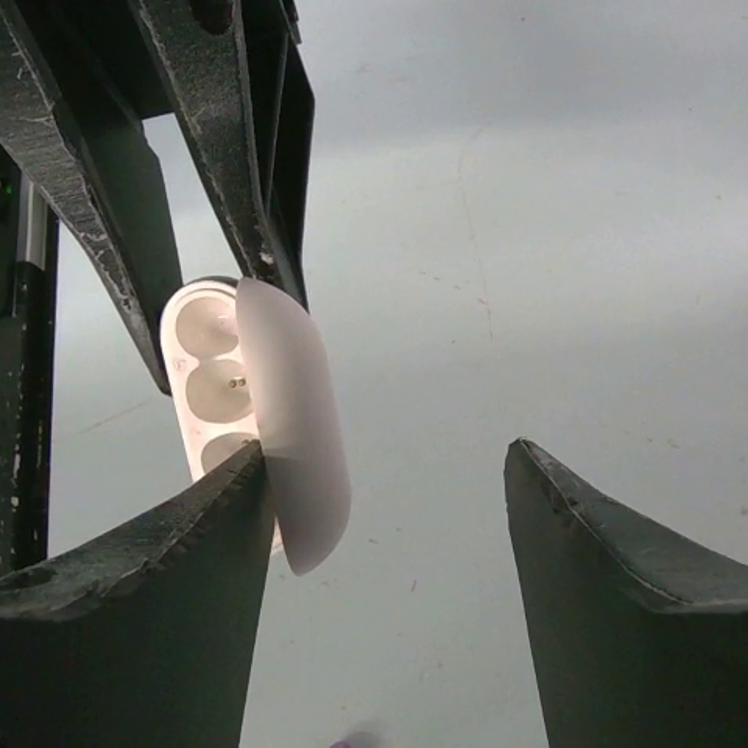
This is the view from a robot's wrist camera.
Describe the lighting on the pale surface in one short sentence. The lighting is soft and uneven, with brighter and greyer patches across the surface.
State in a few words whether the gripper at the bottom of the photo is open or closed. It is open.
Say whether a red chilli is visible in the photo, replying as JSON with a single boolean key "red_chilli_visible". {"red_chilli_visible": false}
From the jaws, how far left or right is the spot at (296,421) (inches)? Positive means left. +0.7
